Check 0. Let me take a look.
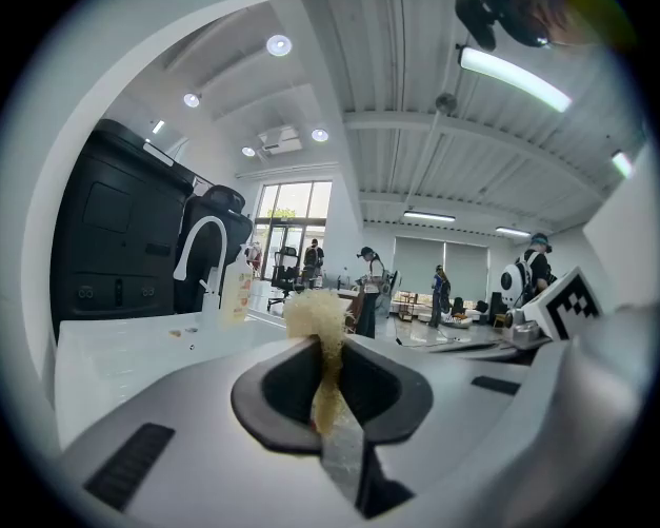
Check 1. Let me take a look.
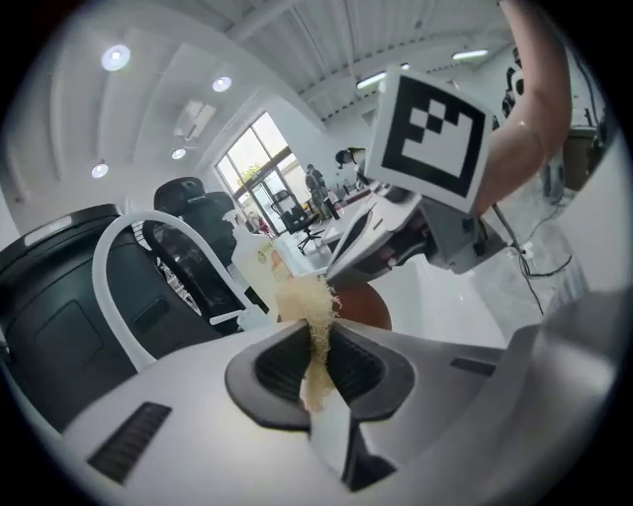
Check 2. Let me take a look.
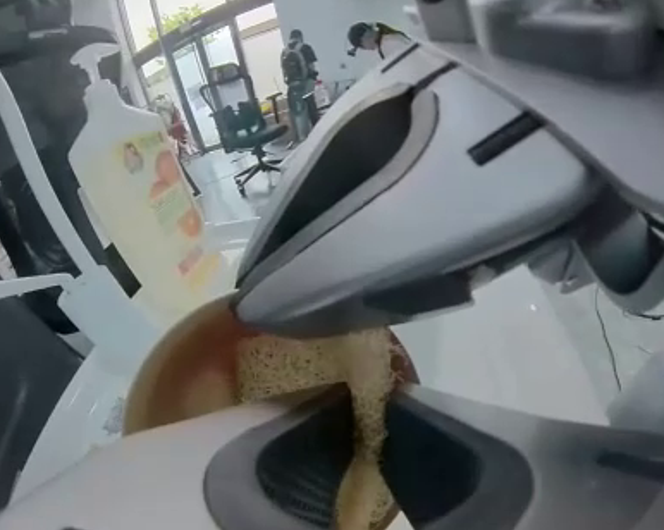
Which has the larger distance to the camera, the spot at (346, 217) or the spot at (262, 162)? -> The spot at (262, 162) is farther.
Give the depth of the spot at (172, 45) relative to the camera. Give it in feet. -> The camera is 11.9 ft from the spot at (172, 45).
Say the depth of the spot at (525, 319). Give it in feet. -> Roughly 0.6 ft.
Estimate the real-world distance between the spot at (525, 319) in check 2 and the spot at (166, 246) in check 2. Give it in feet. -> Best guess: 1.2 ft.
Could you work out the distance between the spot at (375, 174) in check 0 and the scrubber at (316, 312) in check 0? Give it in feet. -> Just about 10.5 ft.
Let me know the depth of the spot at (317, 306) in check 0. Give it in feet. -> I'd say 0.3 ft.
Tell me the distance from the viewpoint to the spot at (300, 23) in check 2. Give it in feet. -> 10.4 ft, roughly.
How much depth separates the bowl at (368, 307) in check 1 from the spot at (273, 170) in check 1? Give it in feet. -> It's 15.6 ft farther away.
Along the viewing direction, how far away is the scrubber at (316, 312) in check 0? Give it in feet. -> The camera is 0.3 ft from the scrubber at (316, 312) in check 0.
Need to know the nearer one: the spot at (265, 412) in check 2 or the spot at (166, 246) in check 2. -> The spot at (265, 412) in check 2.
